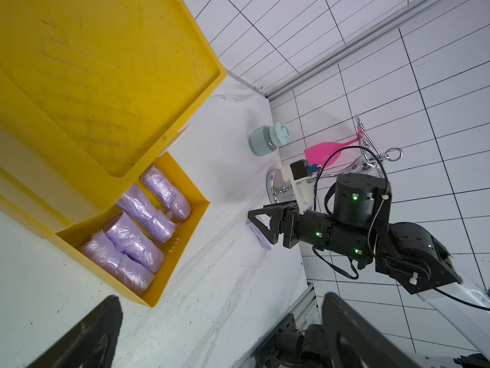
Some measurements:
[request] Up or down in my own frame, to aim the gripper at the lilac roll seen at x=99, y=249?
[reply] Down
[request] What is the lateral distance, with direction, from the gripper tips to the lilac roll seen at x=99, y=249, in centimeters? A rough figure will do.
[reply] Left by 15 cm
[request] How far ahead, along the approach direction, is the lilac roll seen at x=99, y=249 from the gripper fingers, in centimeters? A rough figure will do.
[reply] 14 cm
